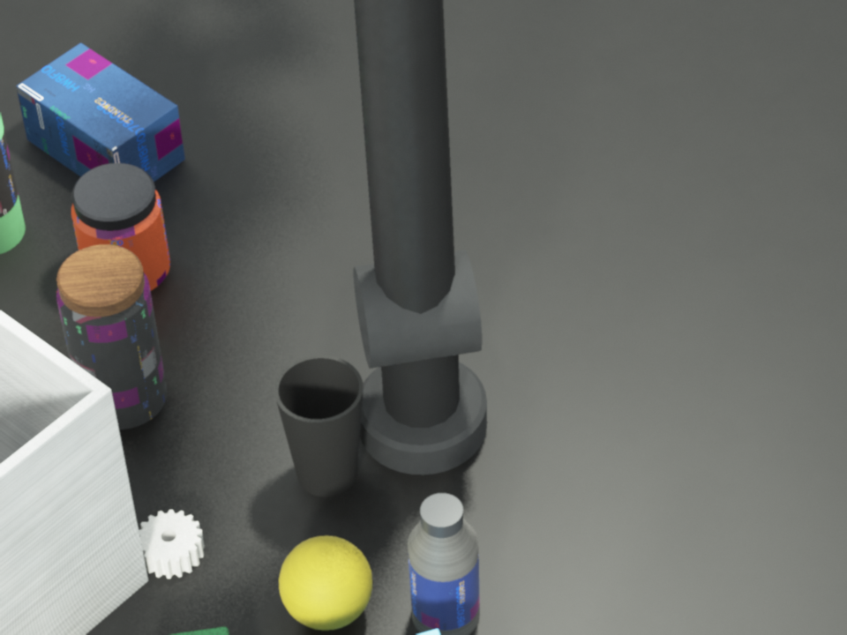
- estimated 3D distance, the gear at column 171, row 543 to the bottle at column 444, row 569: 0.8 feet.
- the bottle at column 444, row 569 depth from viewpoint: 5.5 feet.
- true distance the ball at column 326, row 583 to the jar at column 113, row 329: 0.9 feet.
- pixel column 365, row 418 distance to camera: 6.1 feet.
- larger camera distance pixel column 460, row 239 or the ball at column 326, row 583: Pixel column 460, row 239.
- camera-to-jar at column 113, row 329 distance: 5.9 feet.
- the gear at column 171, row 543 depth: 5.9 feet.
